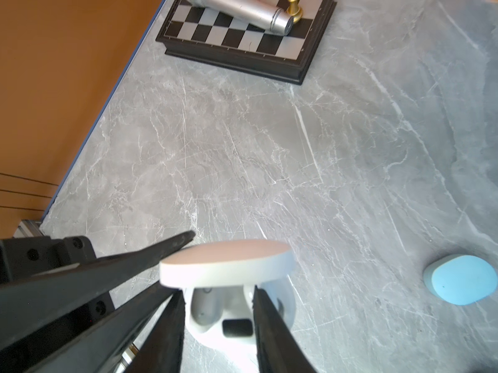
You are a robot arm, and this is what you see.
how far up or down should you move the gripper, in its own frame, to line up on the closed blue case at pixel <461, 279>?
4.1 in down
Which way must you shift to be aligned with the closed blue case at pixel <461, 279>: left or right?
right
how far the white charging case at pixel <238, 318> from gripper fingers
0.6 in
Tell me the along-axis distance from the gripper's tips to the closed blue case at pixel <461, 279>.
4.0 in
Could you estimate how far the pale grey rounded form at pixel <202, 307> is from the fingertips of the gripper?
0.5 in
